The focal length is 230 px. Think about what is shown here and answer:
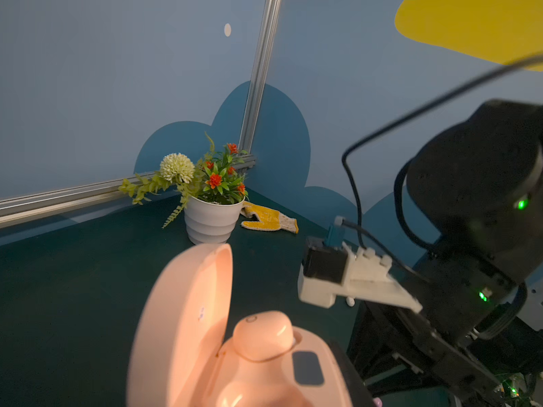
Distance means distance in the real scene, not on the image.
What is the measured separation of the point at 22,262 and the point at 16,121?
0.199 m

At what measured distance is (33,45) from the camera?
336mm

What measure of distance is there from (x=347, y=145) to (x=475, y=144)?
0.617 metres

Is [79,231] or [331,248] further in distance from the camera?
[79,231]

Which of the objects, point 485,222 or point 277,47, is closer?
point 485,222

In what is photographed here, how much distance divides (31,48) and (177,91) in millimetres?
248

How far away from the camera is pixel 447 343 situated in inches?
6.18

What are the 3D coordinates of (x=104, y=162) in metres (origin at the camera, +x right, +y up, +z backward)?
(-0.338, 0.075, -0.467)

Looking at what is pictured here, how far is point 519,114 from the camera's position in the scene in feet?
0.378

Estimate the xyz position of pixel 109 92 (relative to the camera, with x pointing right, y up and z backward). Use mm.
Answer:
(-296, 187, -434)

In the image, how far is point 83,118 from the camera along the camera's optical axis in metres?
0.414

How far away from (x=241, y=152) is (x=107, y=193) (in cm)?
48.6

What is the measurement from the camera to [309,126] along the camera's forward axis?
74.6 cm

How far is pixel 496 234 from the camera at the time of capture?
11.4cm

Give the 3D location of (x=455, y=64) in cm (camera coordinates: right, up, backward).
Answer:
(42.8, 29.8, -57.0)

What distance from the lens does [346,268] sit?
0.165 meters

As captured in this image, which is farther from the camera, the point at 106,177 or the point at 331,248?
the point at 106,177

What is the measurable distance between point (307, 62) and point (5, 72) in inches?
25.04

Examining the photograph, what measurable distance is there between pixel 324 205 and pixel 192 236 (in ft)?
1.528

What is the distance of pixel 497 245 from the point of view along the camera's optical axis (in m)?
0.118

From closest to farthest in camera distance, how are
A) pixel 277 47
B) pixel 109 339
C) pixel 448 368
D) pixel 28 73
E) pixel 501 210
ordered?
1. pixel 501 210
2. pixel 448 368
3. pixel 109 339
4. pixel 28 73
5. pixel 277 47

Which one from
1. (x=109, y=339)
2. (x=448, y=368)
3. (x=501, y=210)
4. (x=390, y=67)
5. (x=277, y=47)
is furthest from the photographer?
(x=277, y=47)

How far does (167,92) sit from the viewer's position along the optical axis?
0.532 meters
